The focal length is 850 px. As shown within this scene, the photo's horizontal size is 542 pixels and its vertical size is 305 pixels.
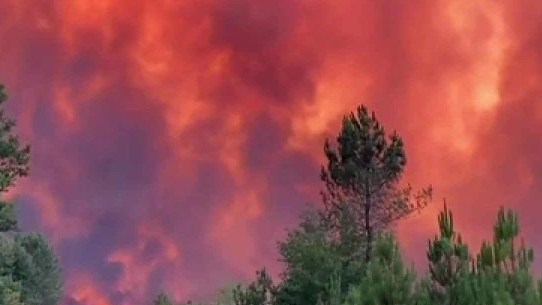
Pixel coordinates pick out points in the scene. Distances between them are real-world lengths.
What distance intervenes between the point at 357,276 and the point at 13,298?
127 feet

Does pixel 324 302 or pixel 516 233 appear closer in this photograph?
pixel 516 233

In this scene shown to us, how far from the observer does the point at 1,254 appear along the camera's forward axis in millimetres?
76383

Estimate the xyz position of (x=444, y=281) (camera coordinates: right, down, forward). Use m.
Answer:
(4.99, 3.69, 24.99)

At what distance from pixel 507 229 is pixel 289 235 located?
24.1m

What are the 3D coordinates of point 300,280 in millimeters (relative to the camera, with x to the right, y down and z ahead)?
(1450, 6376, 43173)

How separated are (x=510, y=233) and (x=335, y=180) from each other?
26.1 metres

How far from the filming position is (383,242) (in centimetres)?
2894

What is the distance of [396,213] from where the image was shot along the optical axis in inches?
1936

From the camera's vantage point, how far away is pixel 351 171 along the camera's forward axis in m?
48.9

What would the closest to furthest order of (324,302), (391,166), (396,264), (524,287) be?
(524,287), (396,264), (324,302), (391,166)

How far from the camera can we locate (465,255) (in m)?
24.8

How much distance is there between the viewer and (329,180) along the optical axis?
1983 inches

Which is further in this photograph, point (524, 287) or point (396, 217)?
point (396, 217)

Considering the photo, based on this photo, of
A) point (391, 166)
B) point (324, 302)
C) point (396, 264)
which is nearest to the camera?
point (396, 264)

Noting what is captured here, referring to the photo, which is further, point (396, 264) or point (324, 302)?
point (324, 302)

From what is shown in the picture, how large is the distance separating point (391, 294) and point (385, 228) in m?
22.9

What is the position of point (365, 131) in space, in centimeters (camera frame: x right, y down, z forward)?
(540, -123, 4891)

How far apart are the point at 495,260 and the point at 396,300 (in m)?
3.90

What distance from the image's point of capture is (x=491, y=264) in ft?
77.2

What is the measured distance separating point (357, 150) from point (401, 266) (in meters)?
21.8

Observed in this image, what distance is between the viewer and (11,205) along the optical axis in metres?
61.9

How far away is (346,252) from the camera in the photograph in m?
47.3
